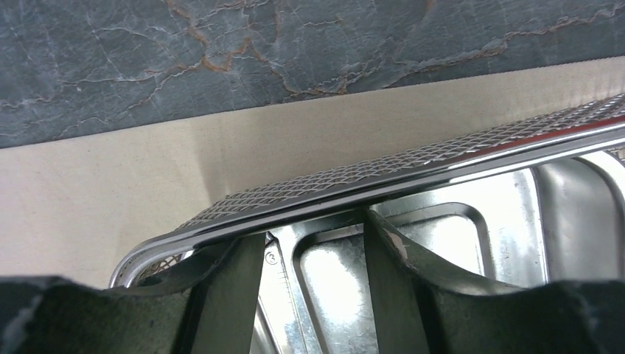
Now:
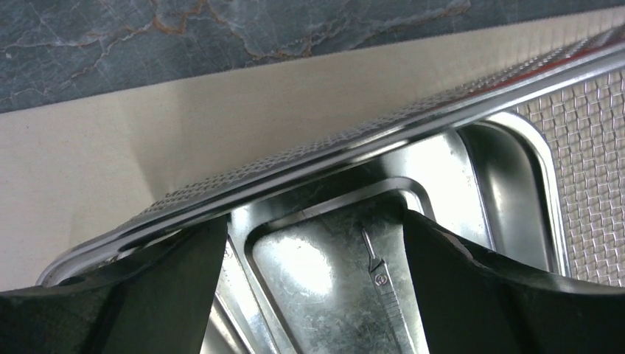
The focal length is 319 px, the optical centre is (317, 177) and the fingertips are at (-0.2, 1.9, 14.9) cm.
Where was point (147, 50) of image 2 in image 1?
[195, 85]
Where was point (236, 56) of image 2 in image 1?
[275, 92]
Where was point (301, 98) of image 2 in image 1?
[334, 133]
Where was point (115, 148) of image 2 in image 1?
[161, 173]
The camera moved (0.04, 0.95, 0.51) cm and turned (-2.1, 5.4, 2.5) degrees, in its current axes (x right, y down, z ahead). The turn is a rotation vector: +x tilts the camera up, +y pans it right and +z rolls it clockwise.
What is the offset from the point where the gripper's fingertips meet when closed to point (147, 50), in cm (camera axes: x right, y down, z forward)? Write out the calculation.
Match in image 1: (195, 85)
Lens distortion: small
Corrected for the turn = (195, 85) rotated by (2.1, -5.4, -2.5) degrees = (153, 74)
Disparity in y = 74 − 50 = 24 px
Pixels from centre = 74 − 177 = -103 px
Depth = (focal length × move down − pixels from centre × move ahead) ÷ disparity = (319 × 0.95 − (-103) × 0.51) ÷ 24 = (303.05 − (-52.53)) ÷ 24 = 355.58 ÷ 24 = 14.8 cm
Right of the camera ≈ -8.0 cm
Down from the camera ≈ -6.0 cm
Offset = (right, down, depth) − fingertips = (-8.0, -6.0, 14.8) − (-0.2, 1.9, 14.9) = (-7.8, -7.9, -0.1) cm
Would closing now pinch that exact spot? no
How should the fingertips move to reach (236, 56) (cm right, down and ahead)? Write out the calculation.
Match in image 1: (275, 92)
Lens distortion: small
Corrected for the turn = (275, 92) rotated by (2.1, -5.4, -2.5) degrees = (239, 80)
Disparity in y = 80 − 56 = 24 px
Pixels from centre = 80 − 177 = -97 px
Depth = (focal length × move down − pixels from centre × move ahead) ÷ disparity = (319 × 0.95 − (-97) × 0.51) ÷ 24 = (303.05 − (-49.47)) ÷ 24 = 352.52 ÷ 24 = 14.7 cm
Right of the camera = (x − centre x) × depth ÷ focal length = (236 − 317) × 14.7 ÷ 319 = -3.7 cm
Down from the camera = (y − centre y) × depth ÷ focal length = (56 − 177) × 14.7 ÷ 319 = -5.6 cm
Offset = (right, down, depth) − fingertips = (-3.7, -5.6, 14.7) − (-0.2, 1.9, 14.9) = (-3.5, -7.5, -0.2) cm
Would closing now pinch that exact spot? no
